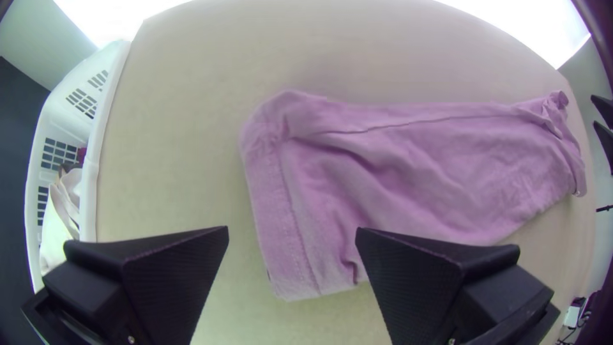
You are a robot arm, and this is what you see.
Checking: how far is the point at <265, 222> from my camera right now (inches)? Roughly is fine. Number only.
6
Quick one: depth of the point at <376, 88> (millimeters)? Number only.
187
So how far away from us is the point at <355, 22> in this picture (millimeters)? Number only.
207
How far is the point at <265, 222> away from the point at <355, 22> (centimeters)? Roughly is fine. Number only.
24
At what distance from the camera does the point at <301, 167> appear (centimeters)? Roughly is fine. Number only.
16
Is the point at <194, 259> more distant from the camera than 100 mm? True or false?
False
